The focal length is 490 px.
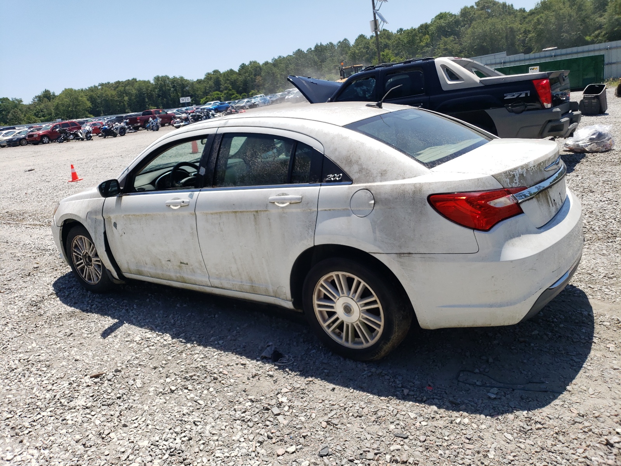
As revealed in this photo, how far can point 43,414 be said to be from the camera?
3318 millimetres

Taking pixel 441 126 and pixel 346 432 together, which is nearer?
pixel 346 432

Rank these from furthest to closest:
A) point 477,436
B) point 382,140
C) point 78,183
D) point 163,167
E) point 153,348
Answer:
1. point 78,183
2. point 163,167
3. point 153,348
4. point 382,140
5. point 477,436

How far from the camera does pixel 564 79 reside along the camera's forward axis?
8375 mm

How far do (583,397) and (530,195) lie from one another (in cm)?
117

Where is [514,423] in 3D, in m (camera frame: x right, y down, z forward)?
(1.09, 1.02, 2.65)

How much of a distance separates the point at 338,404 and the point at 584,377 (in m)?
1.46

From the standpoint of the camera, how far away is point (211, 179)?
3.98 metres

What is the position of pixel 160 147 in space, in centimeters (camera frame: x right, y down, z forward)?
(-135, -77, 446)

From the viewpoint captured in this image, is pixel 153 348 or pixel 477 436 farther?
pixel 153 348

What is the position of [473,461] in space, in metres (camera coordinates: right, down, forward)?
(0.80, 1.12, 2.43)

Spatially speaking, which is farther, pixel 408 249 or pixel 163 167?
pixel 163 167

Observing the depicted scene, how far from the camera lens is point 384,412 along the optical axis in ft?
9.49

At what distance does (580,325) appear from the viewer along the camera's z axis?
11.4 ft

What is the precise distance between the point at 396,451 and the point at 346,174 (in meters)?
1.66

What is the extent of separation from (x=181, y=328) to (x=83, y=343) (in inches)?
33.3

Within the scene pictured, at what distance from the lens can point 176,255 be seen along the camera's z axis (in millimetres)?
4242

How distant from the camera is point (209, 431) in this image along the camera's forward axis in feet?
9.66

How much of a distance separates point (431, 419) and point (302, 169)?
5.89 ft

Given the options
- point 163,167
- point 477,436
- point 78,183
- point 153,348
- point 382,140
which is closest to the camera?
point 477,436

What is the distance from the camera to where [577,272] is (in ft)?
14.2

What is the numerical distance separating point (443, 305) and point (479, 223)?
0.53 metres

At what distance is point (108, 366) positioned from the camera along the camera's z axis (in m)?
3.83
